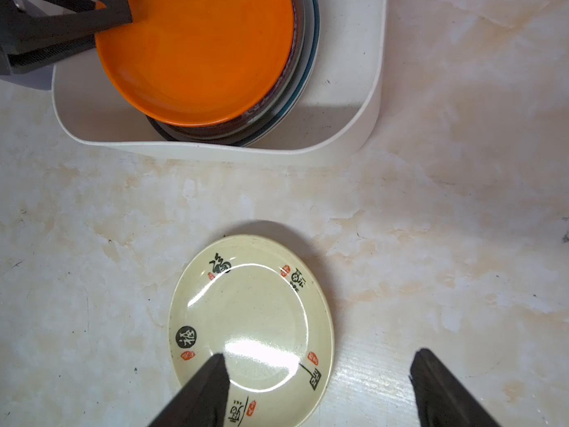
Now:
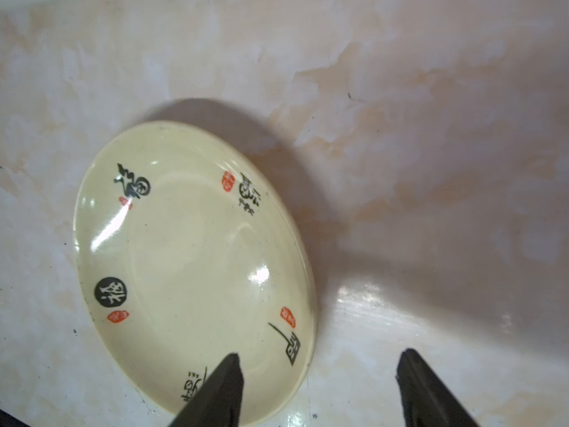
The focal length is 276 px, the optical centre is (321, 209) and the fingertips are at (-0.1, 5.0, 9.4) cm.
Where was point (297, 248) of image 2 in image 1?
[326, 314]
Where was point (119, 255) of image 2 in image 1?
[196, 311]
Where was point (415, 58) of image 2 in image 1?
[390, 221]
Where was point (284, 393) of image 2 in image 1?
[303, 414]
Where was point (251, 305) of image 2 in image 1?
[288, 350]
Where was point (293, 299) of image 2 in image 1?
[318, 347]
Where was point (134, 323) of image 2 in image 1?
[197, 361]
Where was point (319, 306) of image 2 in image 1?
[334, 352]
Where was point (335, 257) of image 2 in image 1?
[345, 322]
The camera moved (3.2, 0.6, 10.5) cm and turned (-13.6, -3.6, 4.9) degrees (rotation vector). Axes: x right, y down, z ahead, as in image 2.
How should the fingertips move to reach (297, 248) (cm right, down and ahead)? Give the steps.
Same point in image 1: (326, 314)
Lens distortion: small
Without the rotation = (326, 314) rotated by (13.6, 3.6, -4.9) degrees = (348, 243)
Parallax in x = 348 - 297 = 51 px
Pixels from centre = 348 - 321 = 27 px
Depth = (focal length * move right - pixels from centre * move ahead) / parallax = (276 * 3.2 - 27 * 10.5) / 51 = (883.2 - 283.5) / 51 = 599.7 / 51 = 11.8 cm
Right of the camera: about -1.0 cm
Down from the camera: about 1.5 cm
From the fingertips = (right, down, depth) - fingertips = (-1.0, 1.5, 11.8) - (-0.1, 5.0, 9.4) = (-0.9, -3.5, 2.4) cm
Would closing now pinch that exact spot? no
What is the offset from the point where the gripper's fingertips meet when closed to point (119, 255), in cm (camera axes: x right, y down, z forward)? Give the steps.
Same point in image 1: (196, 311)
Lens distortion: small
Without the rotation = (196, 311) rotated by (13.6, 3.6, -4.9) degrees = (229, 248)
Parallax in x = 229 - 119 = 110 px
Pixels from centre = 229 - 321 = -92 px
Depth = (focal length * move right - pixels from centre * move ahead) / parallax = (276 * 3.2 - (-92) * 10.5) / 110 = (883.2 - (-966)) / 110 = 1849.2 / 110 = 16.8 cm
Right of the camera: about -12.3 cm
Down from the camera: about 2.6 cm
From the fingertips = (right, down, depth) - fingertips = (-12.3, 2.6, 16.8) - (-0.1, 5.0, 9.4) = (-12.2, -2.4, 7.4) cm
Would closing now pinch that exact spot? no
